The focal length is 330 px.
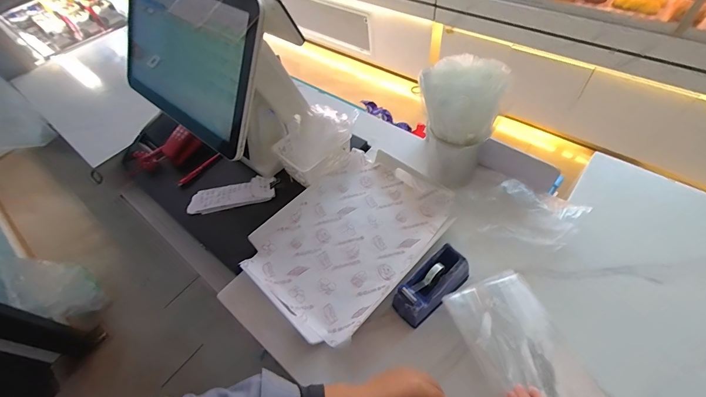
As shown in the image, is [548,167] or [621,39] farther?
[621,39]

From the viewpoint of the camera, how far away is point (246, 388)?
0.396 m

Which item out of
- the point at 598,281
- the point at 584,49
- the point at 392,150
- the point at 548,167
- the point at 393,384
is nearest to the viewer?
the point at 393,384

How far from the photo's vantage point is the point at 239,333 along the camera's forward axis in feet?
4.820

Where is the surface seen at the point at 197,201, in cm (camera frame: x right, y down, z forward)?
(-34.4, 0.6, 72.3)

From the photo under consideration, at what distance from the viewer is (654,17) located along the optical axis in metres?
1.334

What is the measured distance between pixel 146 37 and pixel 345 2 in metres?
1.925

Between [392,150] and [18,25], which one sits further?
[18,25]

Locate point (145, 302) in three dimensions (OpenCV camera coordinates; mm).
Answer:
(-984, 493, 1561)

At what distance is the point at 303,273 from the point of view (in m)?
0.619

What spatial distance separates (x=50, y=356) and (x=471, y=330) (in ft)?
5.804

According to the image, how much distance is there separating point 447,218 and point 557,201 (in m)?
0.207

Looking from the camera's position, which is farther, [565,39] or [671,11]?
[565,39]

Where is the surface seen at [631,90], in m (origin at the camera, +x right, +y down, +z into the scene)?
(1.321, -0.515, 1.559)

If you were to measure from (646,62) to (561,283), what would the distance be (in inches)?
57.69

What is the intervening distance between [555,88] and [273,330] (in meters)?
1.890

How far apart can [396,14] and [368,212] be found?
70.03 inches

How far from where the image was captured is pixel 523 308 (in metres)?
0.554

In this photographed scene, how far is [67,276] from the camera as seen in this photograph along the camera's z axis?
1512mm

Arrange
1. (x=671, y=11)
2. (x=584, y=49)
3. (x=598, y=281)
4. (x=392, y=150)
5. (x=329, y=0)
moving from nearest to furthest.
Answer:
(x=598, y=281) < (x=392, y=150) < (x=671, y=11) < (x=584, y=49) < (x=329, y=0)

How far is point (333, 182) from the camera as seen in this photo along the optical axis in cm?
71.8

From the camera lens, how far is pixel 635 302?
0.533 metres

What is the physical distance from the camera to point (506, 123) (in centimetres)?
204.5
